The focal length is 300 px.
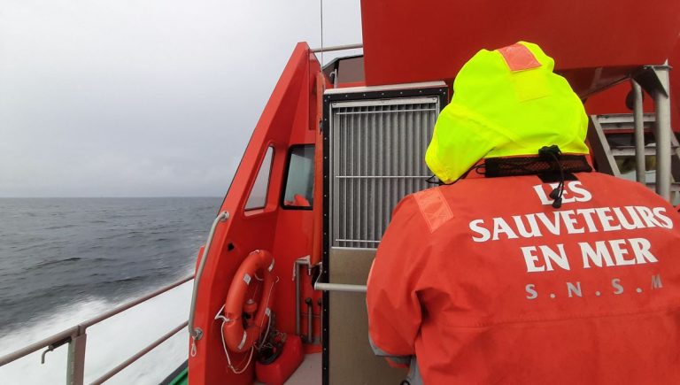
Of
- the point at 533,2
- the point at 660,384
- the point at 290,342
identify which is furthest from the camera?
the point at 290,342

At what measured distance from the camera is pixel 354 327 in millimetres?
1728

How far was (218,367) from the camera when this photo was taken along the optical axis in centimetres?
221

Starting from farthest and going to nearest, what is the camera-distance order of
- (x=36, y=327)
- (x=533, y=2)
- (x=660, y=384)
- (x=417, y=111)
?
(x=36, y=327), (x=417, y=111), (x=533, y=2), (x=660, y=384)

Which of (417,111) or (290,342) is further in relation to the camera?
(290,342)

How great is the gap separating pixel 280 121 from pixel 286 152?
0.46 meters

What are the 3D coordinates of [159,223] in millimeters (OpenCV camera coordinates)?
(-16506, 2839, 27672)

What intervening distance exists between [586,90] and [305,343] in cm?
310

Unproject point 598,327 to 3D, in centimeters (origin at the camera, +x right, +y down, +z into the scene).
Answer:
(57, 30, 67)

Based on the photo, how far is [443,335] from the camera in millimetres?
713

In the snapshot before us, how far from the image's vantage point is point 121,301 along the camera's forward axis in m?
10.4

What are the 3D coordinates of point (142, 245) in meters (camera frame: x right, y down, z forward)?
(-11.84, 3.19, 18.16)

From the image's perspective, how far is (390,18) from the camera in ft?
4.43

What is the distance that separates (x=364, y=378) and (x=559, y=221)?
4.79 ft

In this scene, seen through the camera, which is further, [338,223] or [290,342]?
[290,342]

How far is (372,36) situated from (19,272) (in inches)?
787

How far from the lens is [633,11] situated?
1.27 m

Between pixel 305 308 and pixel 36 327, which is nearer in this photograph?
pixel 305 308

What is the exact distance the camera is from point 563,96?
2.62 ft

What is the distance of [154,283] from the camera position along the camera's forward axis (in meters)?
12.2

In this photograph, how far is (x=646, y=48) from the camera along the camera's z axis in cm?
141

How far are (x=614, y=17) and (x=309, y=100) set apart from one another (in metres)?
2.35

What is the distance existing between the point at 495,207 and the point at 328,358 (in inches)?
57.4
